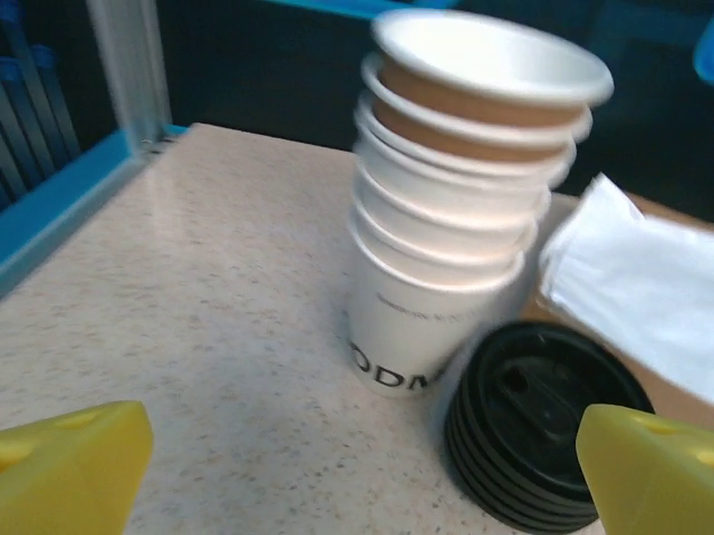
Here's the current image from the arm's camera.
proximity winner the surface at (56, 237) vs the surface at (557, 381) = The surface at (557, 381)
the surface at (471, 89) depth (from camera) = 0.133 meters
viewer distance to the surface at (191, 314) = 0.294 meters
the surface at (608, 25) vs the surface at (648, 379) farther = The surface at (608, 25)
lens-to-surface at (21, 247) distance = 0.344 meters
distance from the surface at (471, 89) to the surface at (21, 247) = 0.372 meters
the surface at (56, 237) → the surface at (557, 381) length = 0.382 meters
